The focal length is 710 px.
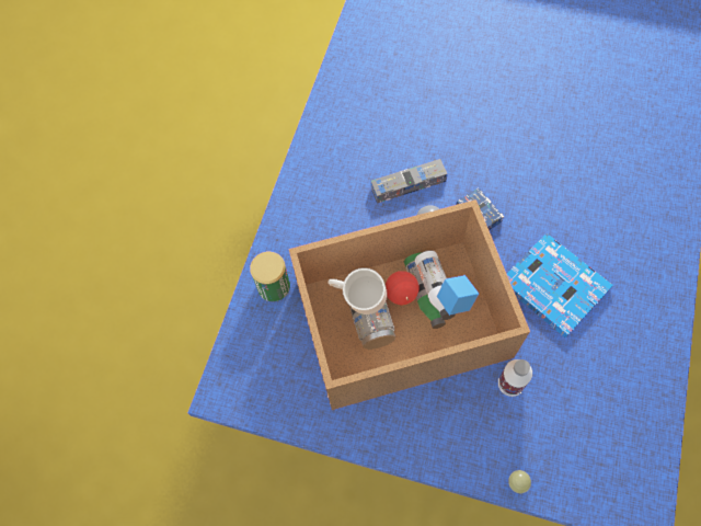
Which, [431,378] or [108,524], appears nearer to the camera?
[431,378]

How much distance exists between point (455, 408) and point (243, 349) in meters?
0.464

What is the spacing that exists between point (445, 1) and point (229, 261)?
3.891 ft

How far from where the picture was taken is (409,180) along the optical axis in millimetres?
1645

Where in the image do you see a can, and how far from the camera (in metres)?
[271,276], 1.472 metres

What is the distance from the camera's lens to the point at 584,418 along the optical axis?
1.440m

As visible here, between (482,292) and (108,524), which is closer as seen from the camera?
(482,292)

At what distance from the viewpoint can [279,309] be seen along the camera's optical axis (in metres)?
1.559

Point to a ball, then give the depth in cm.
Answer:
(519, 481), 135.2 cm

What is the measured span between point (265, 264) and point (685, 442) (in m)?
1.572

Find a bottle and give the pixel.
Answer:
(433,278)

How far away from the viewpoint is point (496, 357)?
1.452 metres

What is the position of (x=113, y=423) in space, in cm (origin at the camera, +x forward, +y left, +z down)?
(233.7, 78.3, 53.0)

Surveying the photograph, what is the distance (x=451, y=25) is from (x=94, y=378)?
5.303 feet

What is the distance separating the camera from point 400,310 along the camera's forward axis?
154.6 cm

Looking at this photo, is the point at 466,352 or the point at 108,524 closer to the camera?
the point at 466,352

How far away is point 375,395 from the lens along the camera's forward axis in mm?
1449

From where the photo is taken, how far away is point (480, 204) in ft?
5.324

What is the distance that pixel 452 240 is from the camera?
1585mm

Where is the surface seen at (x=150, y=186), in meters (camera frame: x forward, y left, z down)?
(2.714, 0.767, -0.292)
